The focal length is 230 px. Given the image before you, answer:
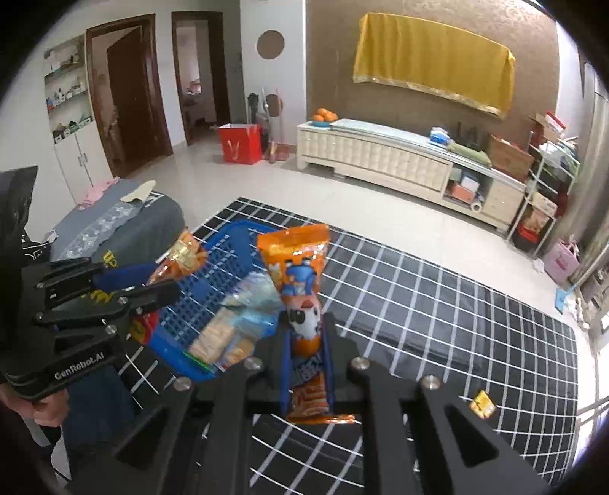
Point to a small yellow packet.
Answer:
(482, 404)

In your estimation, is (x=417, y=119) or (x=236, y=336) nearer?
(x=236, y=336)

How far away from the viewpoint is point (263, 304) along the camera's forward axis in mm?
340

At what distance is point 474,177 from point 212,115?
12.518 ft

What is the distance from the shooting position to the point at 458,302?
412 millimetres

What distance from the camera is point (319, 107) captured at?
1.714m

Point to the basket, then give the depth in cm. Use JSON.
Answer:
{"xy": [228, 244], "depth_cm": 39.2}

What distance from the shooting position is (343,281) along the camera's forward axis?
46.1 cm

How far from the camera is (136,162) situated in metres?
2.380

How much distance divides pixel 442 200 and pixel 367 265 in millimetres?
1284

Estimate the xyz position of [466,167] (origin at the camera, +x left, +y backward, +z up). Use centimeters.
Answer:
(-107.1, -119.9, 61.2)

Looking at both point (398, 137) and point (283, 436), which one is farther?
point (398, 137)

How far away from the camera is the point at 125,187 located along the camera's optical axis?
2.862 ft

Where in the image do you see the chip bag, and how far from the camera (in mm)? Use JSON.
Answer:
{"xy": [182, 255], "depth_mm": 141}

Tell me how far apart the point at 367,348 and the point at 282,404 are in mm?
332

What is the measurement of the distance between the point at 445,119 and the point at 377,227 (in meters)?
1.043

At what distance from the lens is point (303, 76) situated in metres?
1.526

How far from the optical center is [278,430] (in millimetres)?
266

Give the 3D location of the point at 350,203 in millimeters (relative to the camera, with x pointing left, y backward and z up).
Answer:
(-289, -1449, 353)

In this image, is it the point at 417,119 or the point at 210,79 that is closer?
the point at 417,119
